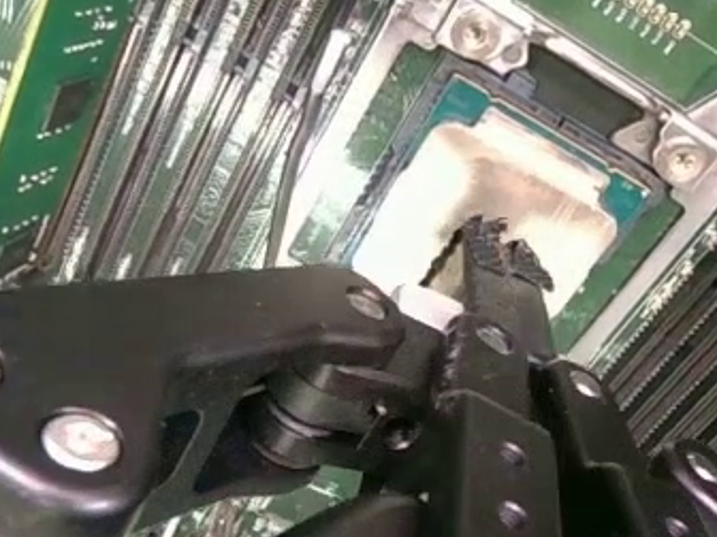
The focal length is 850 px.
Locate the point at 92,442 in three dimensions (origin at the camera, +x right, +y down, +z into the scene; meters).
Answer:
(-0.021, 0.014, 0.070)

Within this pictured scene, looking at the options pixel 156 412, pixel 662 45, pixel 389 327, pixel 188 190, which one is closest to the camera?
pixel 156 412

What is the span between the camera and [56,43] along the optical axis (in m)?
0.14

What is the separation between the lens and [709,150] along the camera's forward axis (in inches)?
6.19

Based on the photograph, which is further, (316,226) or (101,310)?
(316,226)

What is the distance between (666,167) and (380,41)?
5.9cm

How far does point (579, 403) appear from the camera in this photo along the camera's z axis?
11.8 cm

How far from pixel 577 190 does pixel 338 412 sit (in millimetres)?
78

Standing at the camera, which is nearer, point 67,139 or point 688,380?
point 67,139

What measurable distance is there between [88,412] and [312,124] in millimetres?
104

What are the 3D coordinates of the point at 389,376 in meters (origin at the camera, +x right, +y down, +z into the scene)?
(0.004, 0.014, 0.109)

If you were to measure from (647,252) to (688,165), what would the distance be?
0.02 m

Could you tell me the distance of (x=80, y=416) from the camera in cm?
7.2

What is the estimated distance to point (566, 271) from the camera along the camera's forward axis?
0.17 metres

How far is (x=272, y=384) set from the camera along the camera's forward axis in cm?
10.8

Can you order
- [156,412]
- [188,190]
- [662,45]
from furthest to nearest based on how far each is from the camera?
[188,190], [662,45], [156,412]

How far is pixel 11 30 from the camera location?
0.17 meters

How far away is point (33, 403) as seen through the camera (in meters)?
0.07

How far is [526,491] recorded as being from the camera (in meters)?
0.09

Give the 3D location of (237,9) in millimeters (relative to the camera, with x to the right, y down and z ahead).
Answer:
(-21, -46, 158)

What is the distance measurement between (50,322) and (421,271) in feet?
0.34

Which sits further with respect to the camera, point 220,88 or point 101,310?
point 220,88
